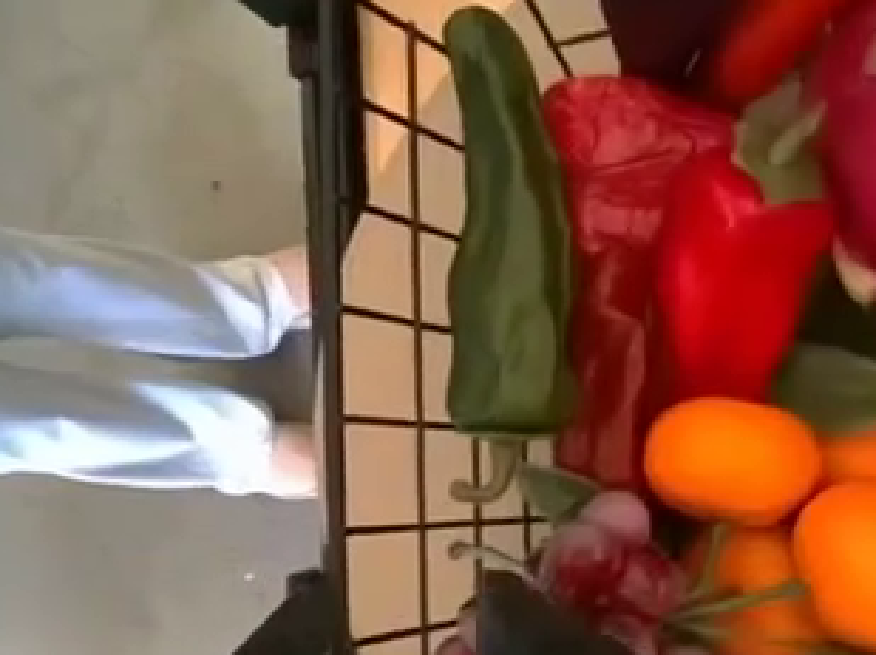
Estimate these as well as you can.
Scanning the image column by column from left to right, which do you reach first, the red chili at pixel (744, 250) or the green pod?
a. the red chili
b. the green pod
b. the green pod

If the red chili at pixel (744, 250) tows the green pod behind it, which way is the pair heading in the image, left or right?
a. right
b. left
a. right

